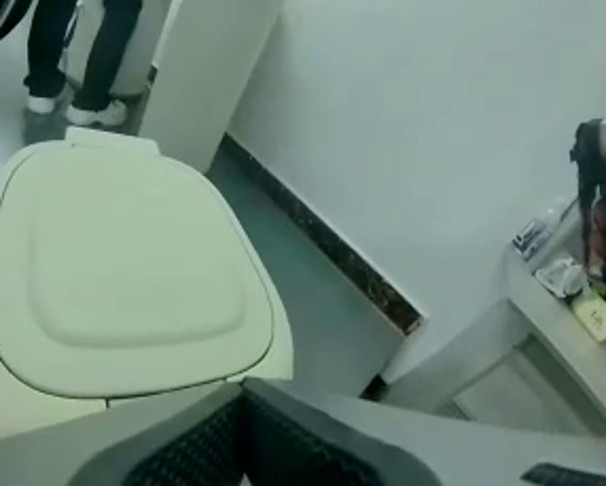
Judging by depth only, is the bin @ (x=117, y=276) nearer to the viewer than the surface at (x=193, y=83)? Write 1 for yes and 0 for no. 1
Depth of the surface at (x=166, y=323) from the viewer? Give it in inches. I'd say 7.1 in.
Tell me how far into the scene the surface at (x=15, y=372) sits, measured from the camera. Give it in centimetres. Approximately 10.9 cm.
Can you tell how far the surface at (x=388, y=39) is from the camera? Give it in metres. Close to 0.920 m.
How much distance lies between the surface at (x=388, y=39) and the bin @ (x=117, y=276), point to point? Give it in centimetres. Looks like 107.9 cm.
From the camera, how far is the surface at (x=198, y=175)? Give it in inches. About 12.8 in from the camera.
